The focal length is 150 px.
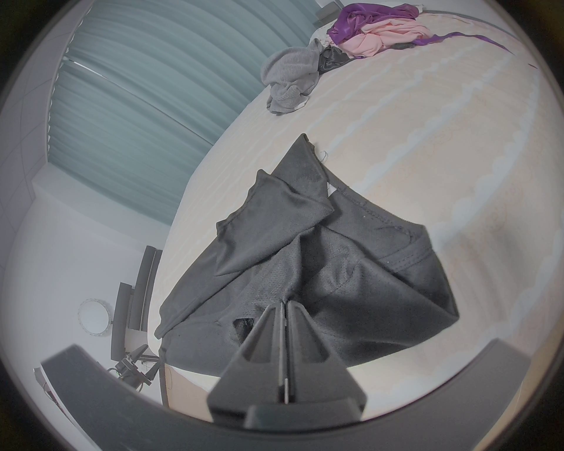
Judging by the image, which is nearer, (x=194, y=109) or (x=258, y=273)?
(x=258, y=273)

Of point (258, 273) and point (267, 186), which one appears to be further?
point (267, 186)

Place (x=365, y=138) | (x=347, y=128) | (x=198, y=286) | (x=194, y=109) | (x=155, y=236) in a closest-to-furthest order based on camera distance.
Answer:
(x=365, y=138), (x=347, y=128), (x=198, y=286), (x=194, y=109), (x=155, y=236)

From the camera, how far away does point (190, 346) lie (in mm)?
196

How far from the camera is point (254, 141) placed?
374mm

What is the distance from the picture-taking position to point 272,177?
0.650 feet

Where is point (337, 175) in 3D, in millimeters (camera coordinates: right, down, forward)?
(59, -53, 151)

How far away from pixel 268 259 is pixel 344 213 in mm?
87

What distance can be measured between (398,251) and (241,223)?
0.20m

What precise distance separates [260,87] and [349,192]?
1544mm

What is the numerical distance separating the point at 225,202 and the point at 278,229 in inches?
8.91

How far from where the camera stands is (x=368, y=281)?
86 millimetres

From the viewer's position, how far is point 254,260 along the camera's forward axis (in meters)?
0.16

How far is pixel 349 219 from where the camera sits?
0.404ft

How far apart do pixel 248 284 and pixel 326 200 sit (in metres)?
0.12

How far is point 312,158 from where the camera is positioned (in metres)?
0.16

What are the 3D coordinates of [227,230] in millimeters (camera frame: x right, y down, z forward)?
(-85, 7, 230)

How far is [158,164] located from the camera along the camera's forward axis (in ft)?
4.60

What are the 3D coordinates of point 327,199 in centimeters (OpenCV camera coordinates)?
(4.3, -2.4, 13.5)

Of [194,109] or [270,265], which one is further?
[194,109]

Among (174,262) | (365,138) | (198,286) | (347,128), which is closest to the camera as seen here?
(365,138)

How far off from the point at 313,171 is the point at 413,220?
107 mm

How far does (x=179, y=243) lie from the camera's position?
0.52 metres
